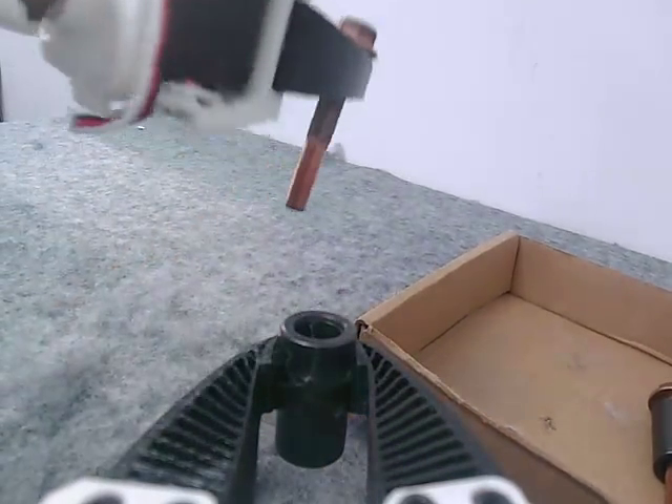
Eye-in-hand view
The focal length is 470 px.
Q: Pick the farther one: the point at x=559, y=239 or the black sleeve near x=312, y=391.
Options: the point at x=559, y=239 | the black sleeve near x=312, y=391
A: the point at x=559, y=239
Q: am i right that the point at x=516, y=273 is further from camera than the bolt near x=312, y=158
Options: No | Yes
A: Yes
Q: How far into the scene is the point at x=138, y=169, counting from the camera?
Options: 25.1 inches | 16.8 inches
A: 16.8 inches
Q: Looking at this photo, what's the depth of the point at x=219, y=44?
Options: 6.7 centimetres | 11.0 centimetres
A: 11.0 centimetres
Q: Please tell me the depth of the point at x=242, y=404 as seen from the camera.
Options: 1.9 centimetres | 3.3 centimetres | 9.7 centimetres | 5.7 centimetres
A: 9.7 centimetres
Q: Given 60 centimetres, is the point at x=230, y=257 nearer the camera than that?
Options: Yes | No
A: Yes
